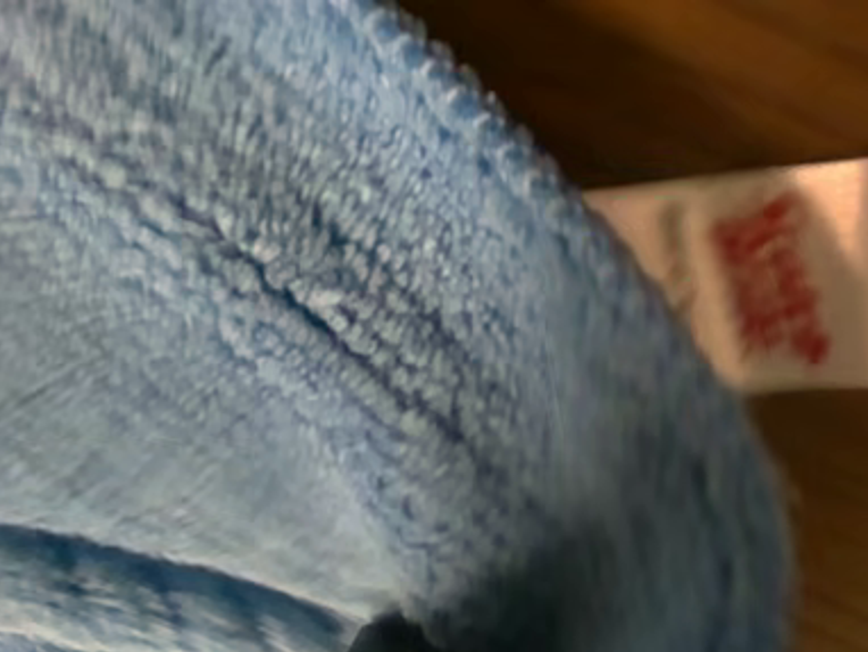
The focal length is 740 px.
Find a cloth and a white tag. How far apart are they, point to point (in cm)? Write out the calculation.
Cloth: at (189, 366), depth ~ 9.0 cm
White tag: at (760, 246), depth ~ 7.0 cm
Gap across the image ~ 6.1 cm
Depth gap = 9.0 - 7.0 = 2.0 cm
Straight-line distance = sqrt(gap across the image**2 + depth gap**2) = sqrt(6.1**2 + 2.0**2) = 6.4 cm
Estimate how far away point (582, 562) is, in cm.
8.7
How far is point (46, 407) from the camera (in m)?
0.097
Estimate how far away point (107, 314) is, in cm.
9.0
